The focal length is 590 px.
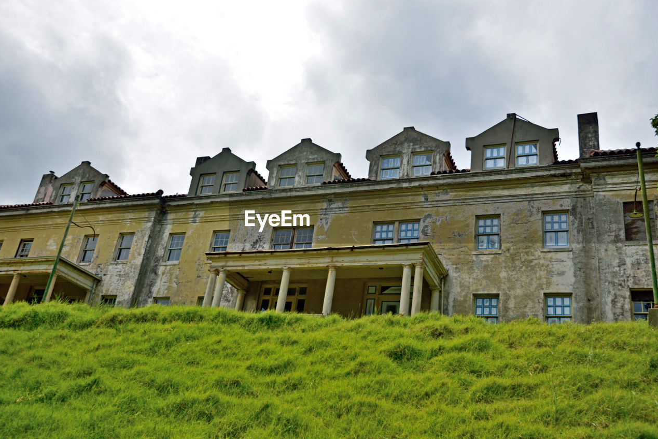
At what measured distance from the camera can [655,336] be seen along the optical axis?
14.4 metres

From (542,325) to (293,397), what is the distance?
8.07 meters

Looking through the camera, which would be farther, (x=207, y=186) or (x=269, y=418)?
(x=207, y=186)

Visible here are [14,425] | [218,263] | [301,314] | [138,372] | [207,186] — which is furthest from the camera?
[207,186]

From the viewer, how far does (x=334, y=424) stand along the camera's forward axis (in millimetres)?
11060

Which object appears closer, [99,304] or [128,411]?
[128,411]

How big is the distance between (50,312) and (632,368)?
1757 centimetres

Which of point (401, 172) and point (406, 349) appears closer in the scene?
point (406, 349)

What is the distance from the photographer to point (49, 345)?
16432 millimetres

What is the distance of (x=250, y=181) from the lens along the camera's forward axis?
28821mm

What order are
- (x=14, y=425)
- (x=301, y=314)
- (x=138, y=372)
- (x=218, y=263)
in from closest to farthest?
1. (x=14, y=425)
2. (x=138, y=372)
3. (x=301, y=314)
4. (x=218, y=263)

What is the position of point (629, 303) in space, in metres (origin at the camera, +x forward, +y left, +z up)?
(19.33, -9.91, -2.77)

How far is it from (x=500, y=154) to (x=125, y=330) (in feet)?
51.8

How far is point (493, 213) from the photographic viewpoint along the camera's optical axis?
2301 centimetres

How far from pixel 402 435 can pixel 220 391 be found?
433 cm

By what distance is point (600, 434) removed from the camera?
983 centimetres

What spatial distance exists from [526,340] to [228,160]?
18.6 m

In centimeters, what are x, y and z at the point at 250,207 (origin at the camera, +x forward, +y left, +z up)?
(2756, 371, 58)

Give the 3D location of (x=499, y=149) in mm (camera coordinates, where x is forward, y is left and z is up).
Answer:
(24084, -7005, 2875)

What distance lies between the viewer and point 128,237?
95.8ft

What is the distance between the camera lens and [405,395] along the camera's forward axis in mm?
12085

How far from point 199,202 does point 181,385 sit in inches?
644

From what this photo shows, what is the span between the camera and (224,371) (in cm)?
1372
